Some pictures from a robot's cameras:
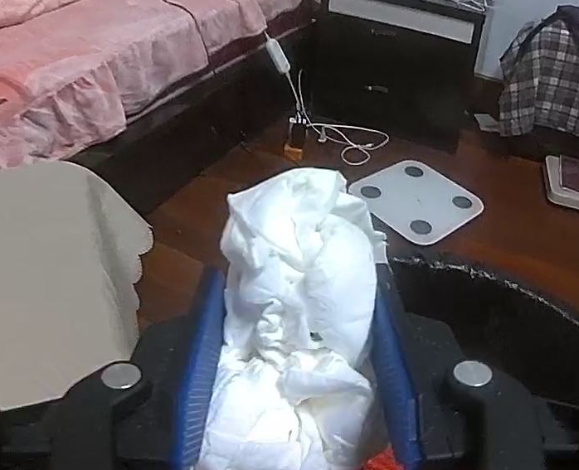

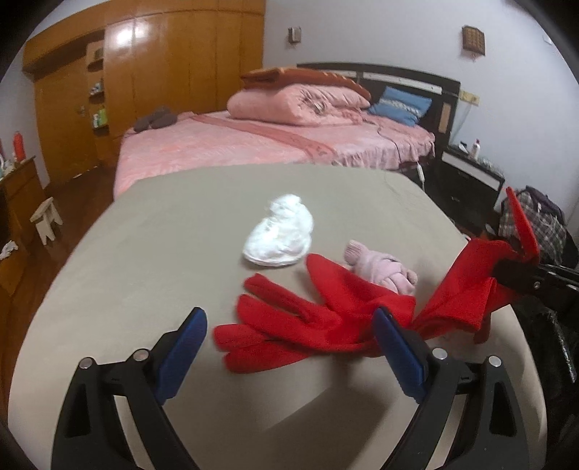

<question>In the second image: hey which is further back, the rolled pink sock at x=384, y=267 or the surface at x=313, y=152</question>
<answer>The surface at x=313, y=152.</answer>
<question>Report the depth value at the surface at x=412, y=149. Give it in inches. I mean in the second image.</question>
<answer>43.3 inches.</answer>
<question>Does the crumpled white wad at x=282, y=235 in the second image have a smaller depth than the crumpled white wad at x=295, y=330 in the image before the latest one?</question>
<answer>No.</answer>
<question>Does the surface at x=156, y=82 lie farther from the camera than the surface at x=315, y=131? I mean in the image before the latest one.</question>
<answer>No.</answer>
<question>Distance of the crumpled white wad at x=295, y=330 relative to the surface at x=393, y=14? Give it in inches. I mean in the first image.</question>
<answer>56.5 inches.</answer>
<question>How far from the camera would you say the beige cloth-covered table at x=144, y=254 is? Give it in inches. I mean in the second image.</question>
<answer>7.9 inches.</answer>
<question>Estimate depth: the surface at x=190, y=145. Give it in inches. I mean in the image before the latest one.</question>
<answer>50.2 inches.</answer>
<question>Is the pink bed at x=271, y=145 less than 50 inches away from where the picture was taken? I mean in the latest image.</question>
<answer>Yes.</answer>
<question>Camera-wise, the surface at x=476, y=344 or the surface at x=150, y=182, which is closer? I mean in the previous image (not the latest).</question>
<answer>The surface at x=476, y=344.</answer>
